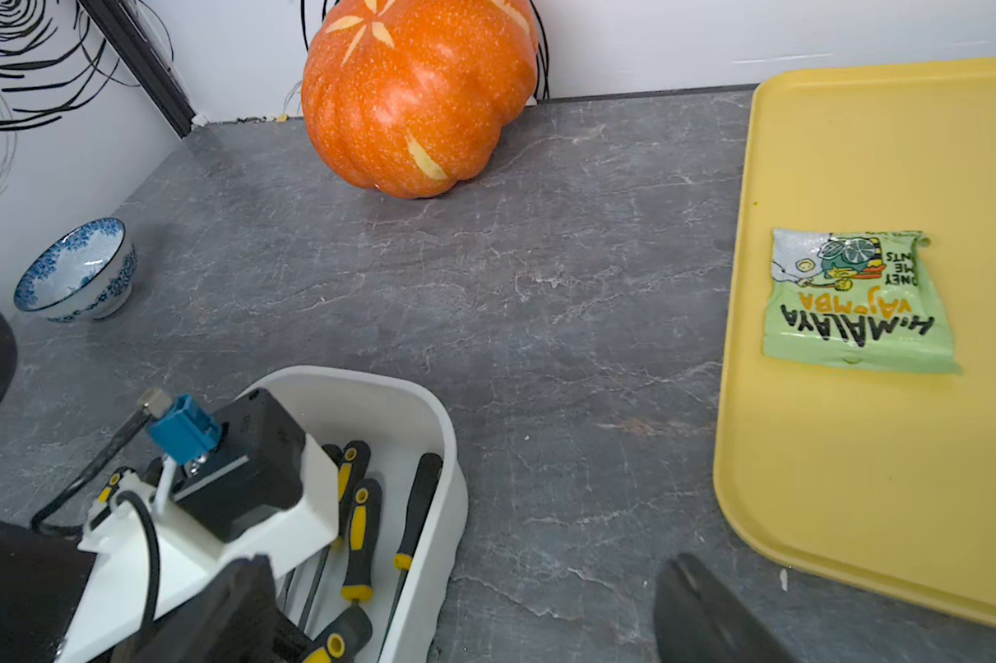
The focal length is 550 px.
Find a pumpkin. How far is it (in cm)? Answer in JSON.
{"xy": [422, 49], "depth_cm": 43.1}
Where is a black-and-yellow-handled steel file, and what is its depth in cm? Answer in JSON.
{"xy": [345, 637], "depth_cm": 24.2}
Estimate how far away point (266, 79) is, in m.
0.764
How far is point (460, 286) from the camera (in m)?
0.445
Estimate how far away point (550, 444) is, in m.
0.335
